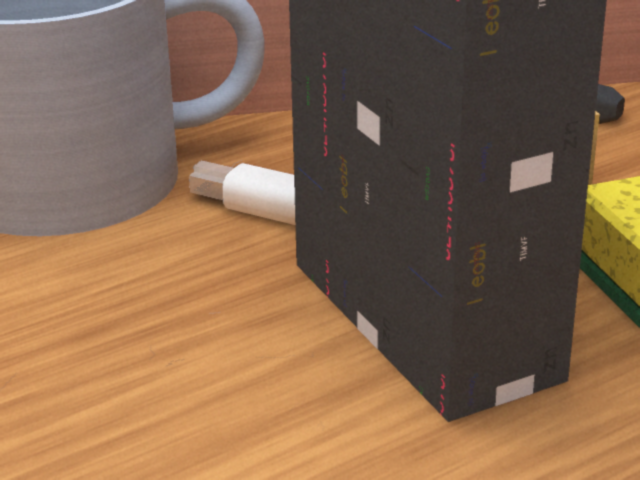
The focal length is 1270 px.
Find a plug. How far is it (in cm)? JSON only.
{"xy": [247, 189], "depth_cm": 43.0}
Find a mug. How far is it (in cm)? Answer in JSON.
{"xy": [100, 108], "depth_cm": 41.1}
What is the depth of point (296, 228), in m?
0.398
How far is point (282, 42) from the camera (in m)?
0.499
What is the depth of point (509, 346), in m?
0.332
